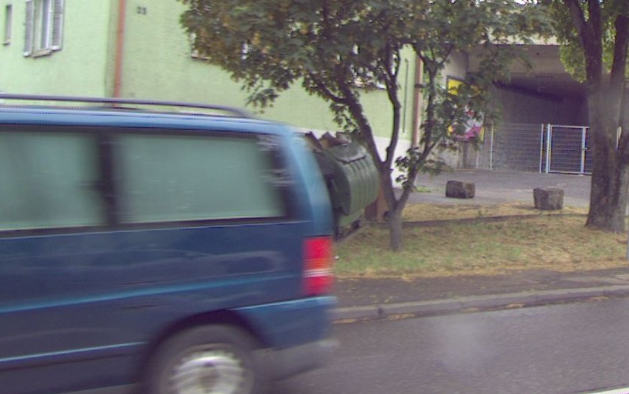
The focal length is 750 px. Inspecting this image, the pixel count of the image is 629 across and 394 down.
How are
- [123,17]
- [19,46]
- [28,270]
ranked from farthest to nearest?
[19,46]
[123,17]
[28,270]

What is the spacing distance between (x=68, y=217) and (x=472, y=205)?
11081 millimetres

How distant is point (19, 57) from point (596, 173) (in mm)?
13938

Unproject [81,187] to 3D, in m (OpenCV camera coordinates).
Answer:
(-1.22, -0.05, 4.41)

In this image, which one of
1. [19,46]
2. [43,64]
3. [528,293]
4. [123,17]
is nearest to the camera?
[528,293]

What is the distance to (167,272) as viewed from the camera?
445cm

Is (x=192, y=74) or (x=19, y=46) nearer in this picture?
(x=192, y=74)

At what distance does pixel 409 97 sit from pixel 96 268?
667 inches

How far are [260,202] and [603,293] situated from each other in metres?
5.73

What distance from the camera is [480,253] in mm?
10817

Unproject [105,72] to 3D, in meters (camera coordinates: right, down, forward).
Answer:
(-3.98, -2.36, 15.85)

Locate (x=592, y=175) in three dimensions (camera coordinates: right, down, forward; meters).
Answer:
(5.05, -0.36, 13.05)

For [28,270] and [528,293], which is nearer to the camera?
[28,270]

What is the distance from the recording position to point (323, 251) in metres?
4.78

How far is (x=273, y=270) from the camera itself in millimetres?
4645

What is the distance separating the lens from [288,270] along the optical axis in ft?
15.4

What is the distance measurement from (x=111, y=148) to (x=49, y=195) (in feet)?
1.30

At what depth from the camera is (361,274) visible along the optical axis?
4.90m

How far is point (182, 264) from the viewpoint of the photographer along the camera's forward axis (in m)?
4.50

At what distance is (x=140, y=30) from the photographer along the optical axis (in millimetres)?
16220

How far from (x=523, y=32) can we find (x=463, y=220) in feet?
12.6

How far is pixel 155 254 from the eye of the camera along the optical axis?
4.44 metres

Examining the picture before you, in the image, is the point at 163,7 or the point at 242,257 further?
the point at 163,7
